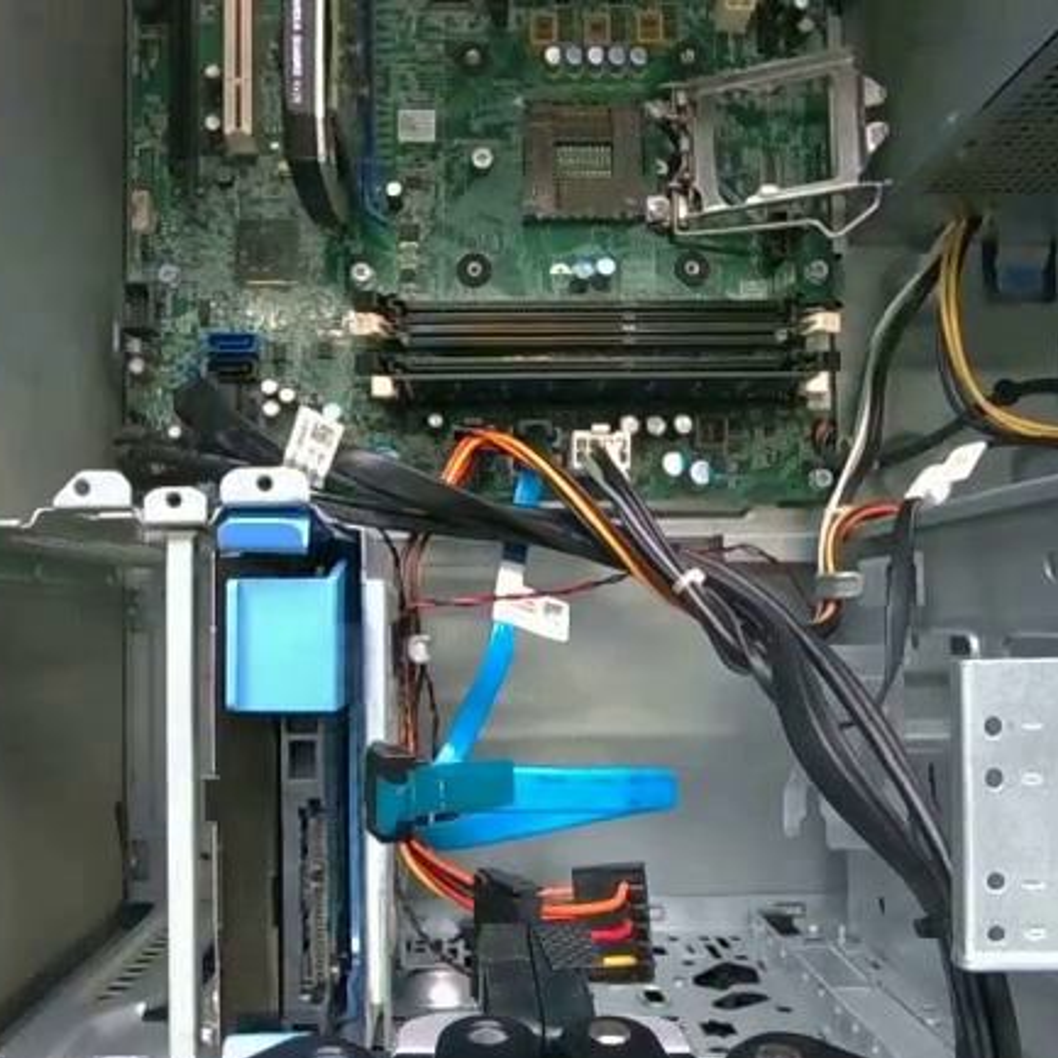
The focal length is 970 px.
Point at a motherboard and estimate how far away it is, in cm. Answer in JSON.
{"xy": [401, 230], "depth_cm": 33.3}
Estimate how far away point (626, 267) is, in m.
0.334
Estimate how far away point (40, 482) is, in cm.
25.2
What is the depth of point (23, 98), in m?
0.250
